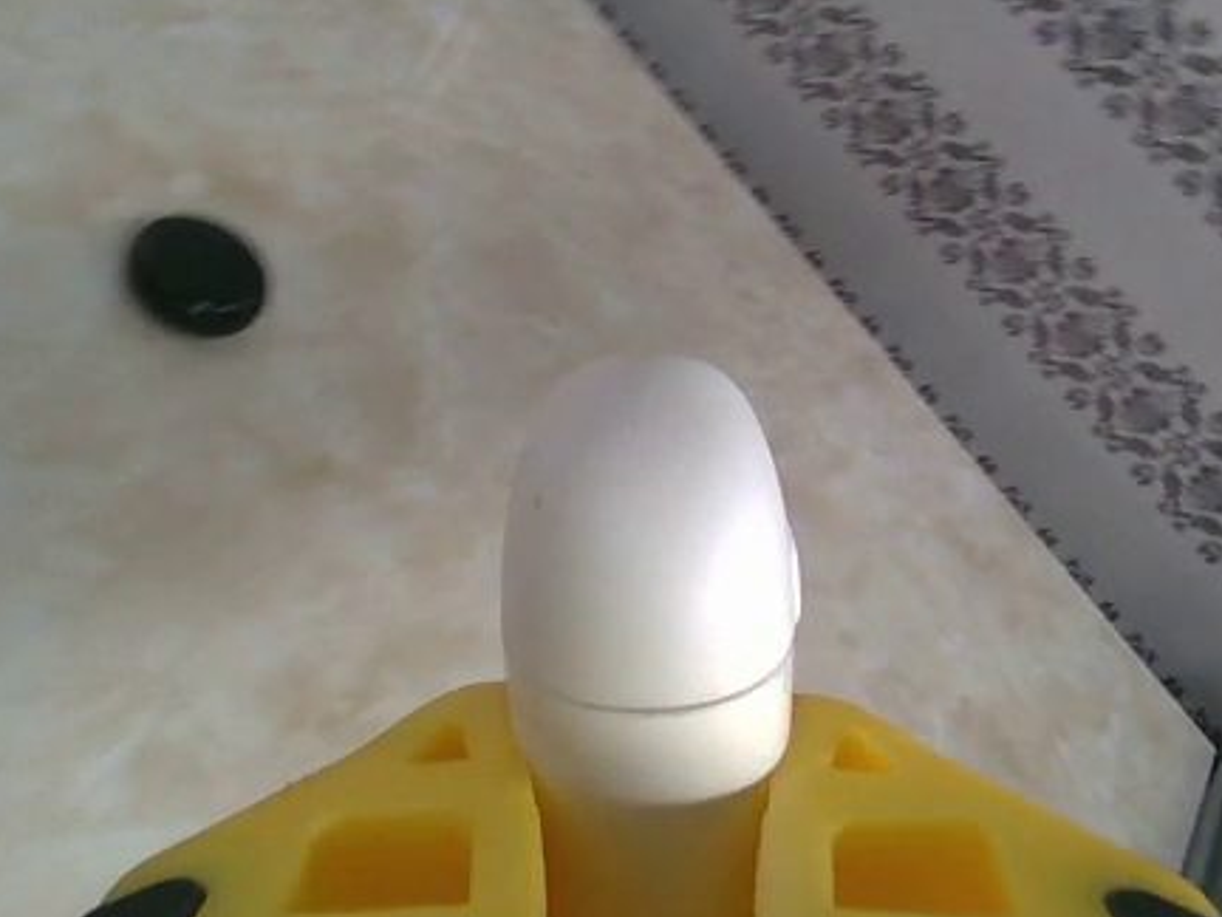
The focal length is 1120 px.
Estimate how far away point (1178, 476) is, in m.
0.667
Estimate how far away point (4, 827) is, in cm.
26.8
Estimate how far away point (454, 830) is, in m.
0.070
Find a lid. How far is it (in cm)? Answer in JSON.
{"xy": [652, 575], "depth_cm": 7.2}
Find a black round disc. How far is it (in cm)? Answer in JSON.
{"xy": [193, 267], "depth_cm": 38.3}
